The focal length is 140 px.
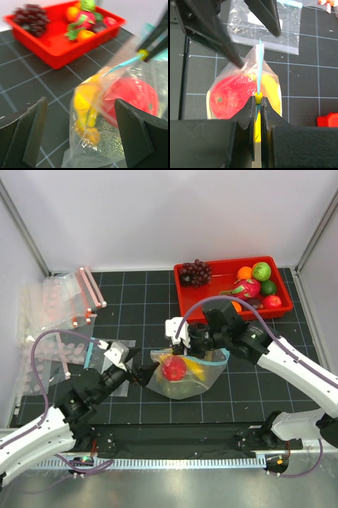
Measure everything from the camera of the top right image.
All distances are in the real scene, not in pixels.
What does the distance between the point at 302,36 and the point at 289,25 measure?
0.058 m

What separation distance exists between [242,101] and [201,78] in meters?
0.233

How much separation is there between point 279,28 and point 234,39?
8.97 inches

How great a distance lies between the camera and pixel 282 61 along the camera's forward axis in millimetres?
425

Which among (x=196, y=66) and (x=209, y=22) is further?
(x=196, y=66)

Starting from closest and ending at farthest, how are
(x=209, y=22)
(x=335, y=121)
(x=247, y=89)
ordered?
1. (x=209, y=22)
2. (x=247, y=89)
3. (x=335, y=121)

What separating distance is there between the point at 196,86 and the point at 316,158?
0.385 meters

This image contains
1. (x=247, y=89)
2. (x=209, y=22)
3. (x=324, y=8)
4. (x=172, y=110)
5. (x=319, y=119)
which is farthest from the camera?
(x=324, y=8)

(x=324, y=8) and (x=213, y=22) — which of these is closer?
(x=213, y=22)

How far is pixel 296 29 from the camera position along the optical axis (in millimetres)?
445

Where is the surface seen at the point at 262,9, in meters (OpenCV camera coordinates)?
(0.012, -0.106, 0.194)

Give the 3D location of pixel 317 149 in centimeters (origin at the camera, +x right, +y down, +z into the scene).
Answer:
(1.4, 1.5, 3.0)

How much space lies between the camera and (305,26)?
0.453 meters

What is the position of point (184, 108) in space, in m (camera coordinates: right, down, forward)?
(-0.181, 0.064, 0.364)

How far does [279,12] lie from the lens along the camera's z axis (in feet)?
1.445

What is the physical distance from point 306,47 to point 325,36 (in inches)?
3.54

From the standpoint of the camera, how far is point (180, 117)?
14.20 inches

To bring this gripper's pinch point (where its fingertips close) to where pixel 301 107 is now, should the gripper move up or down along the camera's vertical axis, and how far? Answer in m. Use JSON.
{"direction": "down", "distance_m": 0.056}

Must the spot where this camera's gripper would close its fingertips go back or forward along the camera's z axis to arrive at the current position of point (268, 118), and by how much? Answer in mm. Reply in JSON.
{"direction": "back", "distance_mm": 63}

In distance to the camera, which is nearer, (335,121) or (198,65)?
(198,65)

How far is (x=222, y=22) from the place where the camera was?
0.404 meters

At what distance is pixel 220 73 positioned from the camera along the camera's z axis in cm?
38.8

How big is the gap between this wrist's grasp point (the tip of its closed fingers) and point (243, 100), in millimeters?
44

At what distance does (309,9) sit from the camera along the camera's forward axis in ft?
1.522

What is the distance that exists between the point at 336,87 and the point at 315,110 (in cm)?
11.5

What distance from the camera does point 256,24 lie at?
42.2 centimetres

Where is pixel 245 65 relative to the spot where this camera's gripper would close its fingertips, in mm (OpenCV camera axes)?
(-16, -42, 35)
